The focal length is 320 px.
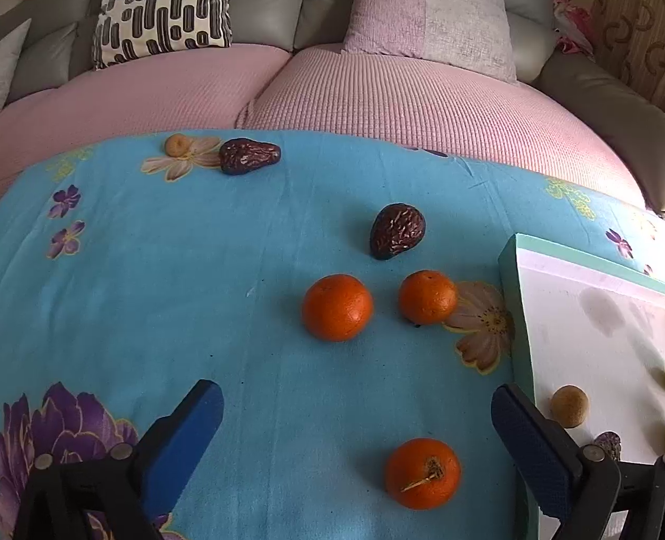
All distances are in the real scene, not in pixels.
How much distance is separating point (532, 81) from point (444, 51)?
0.39m

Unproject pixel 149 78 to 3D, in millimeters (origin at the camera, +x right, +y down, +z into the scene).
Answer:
(-344, -359, 453)

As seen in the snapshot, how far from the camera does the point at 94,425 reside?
0.13 metres

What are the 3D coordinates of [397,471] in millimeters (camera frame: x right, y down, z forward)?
(27, 88, 120)

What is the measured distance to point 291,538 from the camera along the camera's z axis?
0.11 m

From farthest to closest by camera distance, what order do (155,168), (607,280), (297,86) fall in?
(297,86) → (155,168) → (607,280)

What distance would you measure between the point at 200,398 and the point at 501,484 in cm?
15.9

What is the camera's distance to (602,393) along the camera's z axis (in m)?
0.16

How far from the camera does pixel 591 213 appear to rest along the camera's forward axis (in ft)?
0.97

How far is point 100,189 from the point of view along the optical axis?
24.8cm

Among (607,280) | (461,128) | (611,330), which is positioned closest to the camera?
(611,330)

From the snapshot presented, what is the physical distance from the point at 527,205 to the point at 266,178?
25.4 cm

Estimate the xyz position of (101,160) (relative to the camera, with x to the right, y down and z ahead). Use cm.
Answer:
(-25.6, -12.4, 27.6)

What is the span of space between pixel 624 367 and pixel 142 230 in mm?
401

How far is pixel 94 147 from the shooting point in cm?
29.3

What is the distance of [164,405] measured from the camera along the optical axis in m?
0.15

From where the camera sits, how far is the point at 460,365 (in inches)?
7.00

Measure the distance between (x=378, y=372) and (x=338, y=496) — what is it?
0.07 meters

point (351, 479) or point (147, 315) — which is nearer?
point (351, 479)

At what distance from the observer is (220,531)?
0.359ft

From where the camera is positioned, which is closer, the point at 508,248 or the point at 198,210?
the point at 508,248

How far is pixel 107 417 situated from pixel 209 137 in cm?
28.5

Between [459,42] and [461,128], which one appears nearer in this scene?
[461,128]
